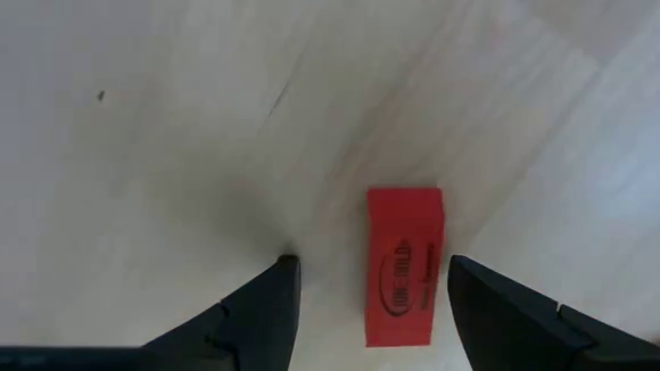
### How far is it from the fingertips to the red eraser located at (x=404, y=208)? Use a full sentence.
Right now, the red eraser located at (x=404, y=208) is 2.4 cm from the gripper tips.

